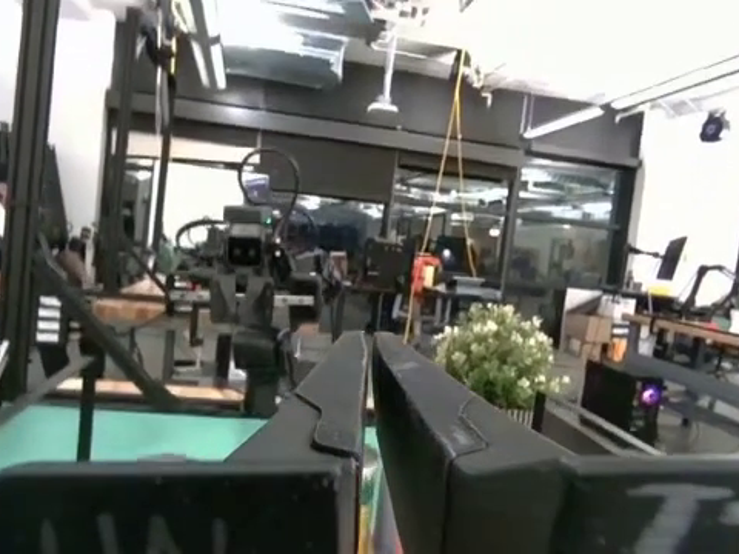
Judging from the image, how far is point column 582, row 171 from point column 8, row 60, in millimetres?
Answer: 5144 mm
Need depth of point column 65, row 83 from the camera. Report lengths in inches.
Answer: Close to 148.9 in.
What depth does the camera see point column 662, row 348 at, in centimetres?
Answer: Its depth is about 391.8 cm.
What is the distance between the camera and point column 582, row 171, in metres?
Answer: 5.361 m, roughly.
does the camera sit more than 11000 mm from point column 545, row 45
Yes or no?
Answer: No
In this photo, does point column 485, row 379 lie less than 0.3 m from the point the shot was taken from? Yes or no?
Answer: No
